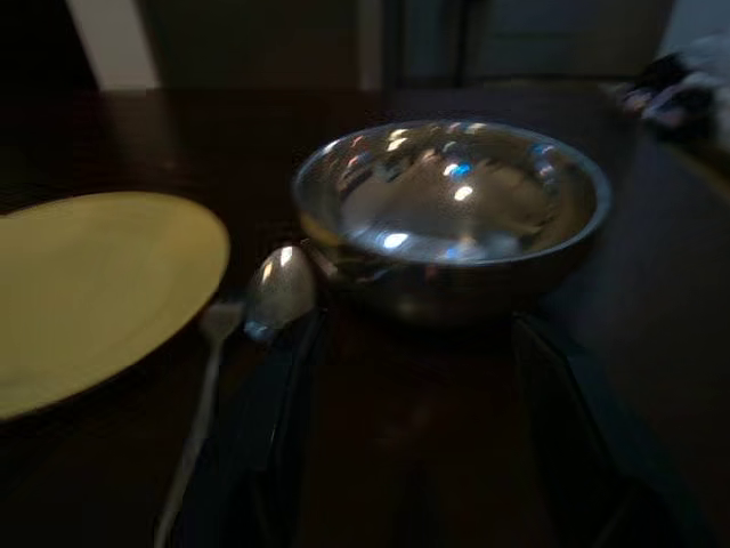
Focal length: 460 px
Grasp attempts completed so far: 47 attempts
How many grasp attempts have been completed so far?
So far, 47 grasp attempts have been completed.
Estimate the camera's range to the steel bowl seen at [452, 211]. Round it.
28 cm
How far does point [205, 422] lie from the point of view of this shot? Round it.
19 cm
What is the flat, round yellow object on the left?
It is a plate.
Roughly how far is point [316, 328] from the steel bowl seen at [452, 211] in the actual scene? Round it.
20 cm
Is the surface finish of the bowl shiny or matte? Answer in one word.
Shiny
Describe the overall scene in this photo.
A dimly lit dark table holds a shiny metal bowl, a yellow plate, and a spoon and fork between them. Dark gripper fingers reach in from the bottom of the view, and the background is shadowy and blurred.
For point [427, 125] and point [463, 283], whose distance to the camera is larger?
point [427, 125]
